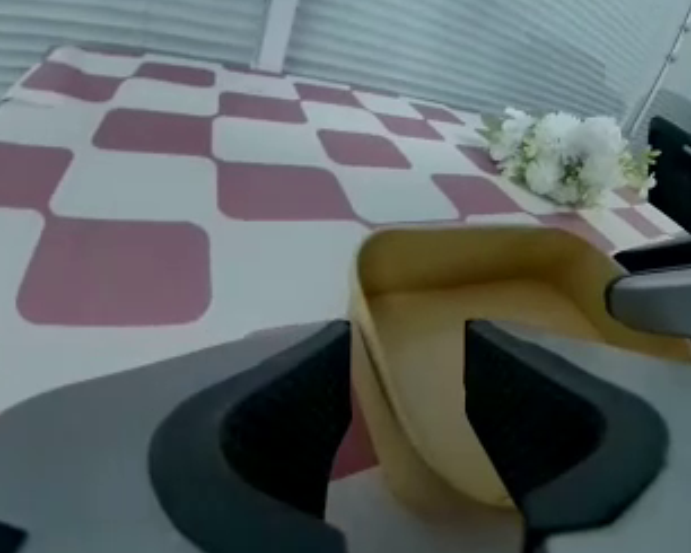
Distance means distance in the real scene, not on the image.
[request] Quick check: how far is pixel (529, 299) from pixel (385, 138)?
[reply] 23.0 cm
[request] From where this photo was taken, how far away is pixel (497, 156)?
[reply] 35.6 cm
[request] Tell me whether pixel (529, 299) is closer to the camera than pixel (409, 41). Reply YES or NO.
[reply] YES
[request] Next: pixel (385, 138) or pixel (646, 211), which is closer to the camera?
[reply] Pixel (385, 138)
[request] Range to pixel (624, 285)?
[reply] 14.3 cm
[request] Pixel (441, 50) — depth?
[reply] 44.8 cm
